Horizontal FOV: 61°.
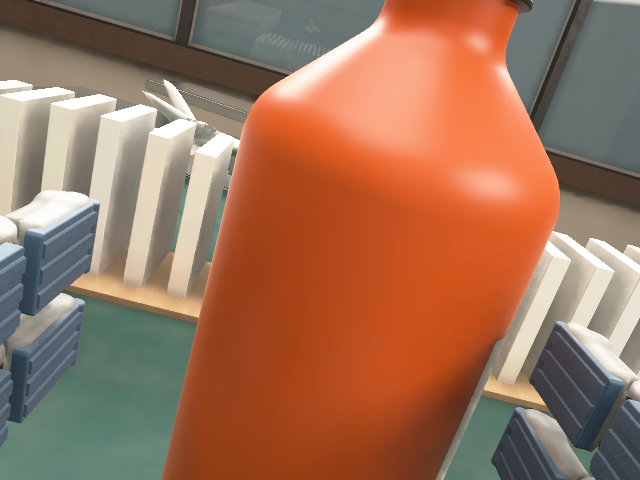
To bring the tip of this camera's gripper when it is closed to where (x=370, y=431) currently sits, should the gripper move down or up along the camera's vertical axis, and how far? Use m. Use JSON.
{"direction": "down", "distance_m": 0.023}

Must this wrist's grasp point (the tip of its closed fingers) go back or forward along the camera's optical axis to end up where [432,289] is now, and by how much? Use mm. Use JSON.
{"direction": "back", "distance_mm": 18}

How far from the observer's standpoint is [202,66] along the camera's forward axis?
5.891 ft

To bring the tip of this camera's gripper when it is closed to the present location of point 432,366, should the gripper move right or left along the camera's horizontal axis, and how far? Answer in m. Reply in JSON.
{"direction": "right", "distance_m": 0.031}

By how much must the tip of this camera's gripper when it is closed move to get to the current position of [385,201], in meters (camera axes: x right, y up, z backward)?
(0.017, 0.036, 0.025)

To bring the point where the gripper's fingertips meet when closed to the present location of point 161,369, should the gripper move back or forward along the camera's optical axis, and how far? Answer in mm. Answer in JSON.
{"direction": "forward", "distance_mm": 215}

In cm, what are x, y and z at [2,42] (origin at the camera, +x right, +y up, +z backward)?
(-107.4, 66.8, -183.9)

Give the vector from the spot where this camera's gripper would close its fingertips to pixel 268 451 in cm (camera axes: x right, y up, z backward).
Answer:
(-1.2, -3.0, 0.0)

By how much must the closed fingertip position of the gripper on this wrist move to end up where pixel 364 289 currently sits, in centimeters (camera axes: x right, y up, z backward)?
(1.3, 1.5, 1.8)

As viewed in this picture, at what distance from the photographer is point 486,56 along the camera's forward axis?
13.9 centimetres

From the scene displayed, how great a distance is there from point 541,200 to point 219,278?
0.290 feet

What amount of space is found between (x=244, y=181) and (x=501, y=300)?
0.242 ft

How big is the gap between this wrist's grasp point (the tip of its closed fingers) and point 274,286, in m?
0.020

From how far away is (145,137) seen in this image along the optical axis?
0.470m

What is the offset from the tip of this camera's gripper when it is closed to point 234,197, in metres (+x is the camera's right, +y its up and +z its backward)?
(-0.022, 0.039, -0.004)

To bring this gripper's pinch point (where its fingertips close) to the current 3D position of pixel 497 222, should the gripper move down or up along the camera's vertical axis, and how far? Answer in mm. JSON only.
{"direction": "up", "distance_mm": 31}

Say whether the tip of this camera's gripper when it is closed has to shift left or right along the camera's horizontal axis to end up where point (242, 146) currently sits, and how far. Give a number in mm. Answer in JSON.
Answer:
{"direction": "left", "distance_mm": 19}

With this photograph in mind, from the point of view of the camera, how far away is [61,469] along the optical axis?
267 millimetres

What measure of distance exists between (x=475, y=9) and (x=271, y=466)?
5.13 inches

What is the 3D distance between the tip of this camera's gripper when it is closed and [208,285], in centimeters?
4.0
